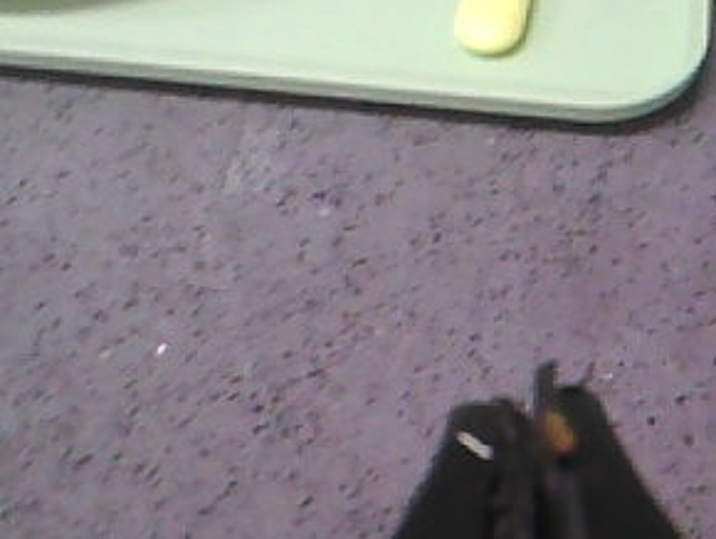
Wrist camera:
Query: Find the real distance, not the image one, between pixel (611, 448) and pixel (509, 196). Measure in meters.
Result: Around 0.247 m
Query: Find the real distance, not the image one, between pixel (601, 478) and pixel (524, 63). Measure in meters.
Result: Around 0.292 m
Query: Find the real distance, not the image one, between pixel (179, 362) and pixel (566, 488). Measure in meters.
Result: Around 0.237 m
